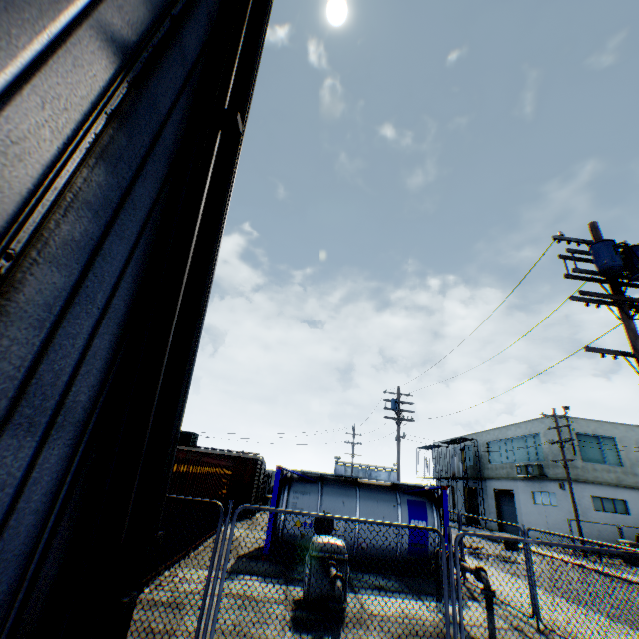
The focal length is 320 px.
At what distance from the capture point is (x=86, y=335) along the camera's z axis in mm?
2318

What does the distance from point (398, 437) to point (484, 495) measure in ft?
70.8

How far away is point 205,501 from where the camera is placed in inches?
211

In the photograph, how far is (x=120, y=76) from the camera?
7.57 feet

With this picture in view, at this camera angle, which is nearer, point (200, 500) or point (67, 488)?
point (67, 488)

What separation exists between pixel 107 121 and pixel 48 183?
73 cm

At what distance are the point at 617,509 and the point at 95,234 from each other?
37692 mm

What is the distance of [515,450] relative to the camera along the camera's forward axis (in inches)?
1276

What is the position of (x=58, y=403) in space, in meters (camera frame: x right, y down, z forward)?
(-1.75, 0.56, 2.14)

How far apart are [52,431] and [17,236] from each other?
1272mm

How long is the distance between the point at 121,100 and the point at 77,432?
97.4 inches

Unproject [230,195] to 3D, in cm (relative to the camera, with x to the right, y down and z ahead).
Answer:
(-113, -157, 403)

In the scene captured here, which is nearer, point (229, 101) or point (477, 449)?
point (229, 101)

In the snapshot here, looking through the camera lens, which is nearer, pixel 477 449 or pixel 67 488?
pixel 67 488

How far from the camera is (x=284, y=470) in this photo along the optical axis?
13.4m

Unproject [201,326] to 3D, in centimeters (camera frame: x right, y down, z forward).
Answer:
(-134, 8, 362)

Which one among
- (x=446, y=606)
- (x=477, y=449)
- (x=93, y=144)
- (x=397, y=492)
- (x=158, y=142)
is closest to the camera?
(x=93, y=144)

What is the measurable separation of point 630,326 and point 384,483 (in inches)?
392

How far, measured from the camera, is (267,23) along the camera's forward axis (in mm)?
4680

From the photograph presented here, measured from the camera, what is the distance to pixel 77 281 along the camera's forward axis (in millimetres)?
2160

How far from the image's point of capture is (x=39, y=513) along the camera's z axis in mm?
2104

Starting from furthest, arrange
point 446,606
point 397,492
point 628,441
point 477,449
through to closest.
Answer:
point 477,449
point 628,441
point 397,492
point 446,606

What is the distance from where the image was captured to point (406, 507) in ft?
40.8
